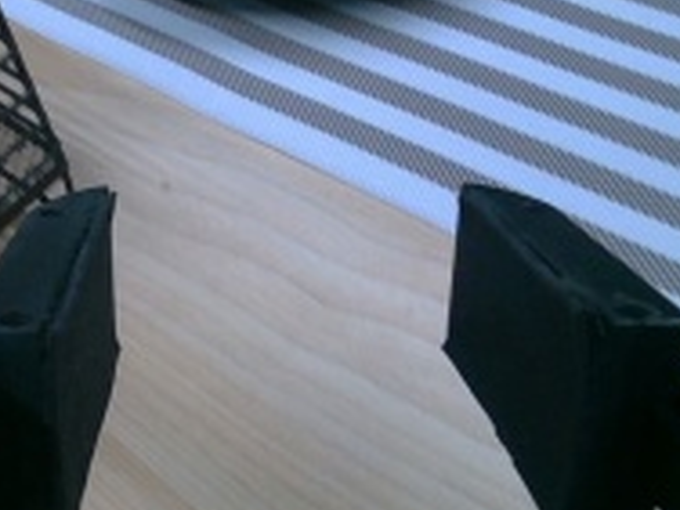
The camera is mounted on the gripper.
Depth-wise, which is further back, pixel (479,425) or the placemat @ (631,30)?
placemat @ (631,30)
Depth-wise, which is further back, pixel (283,251) or pixel (627,48)?
pixel (627,48)
Depth-wise, which is further back, pixel (511,327) or pixel (110,175)?
pixel (110,175)
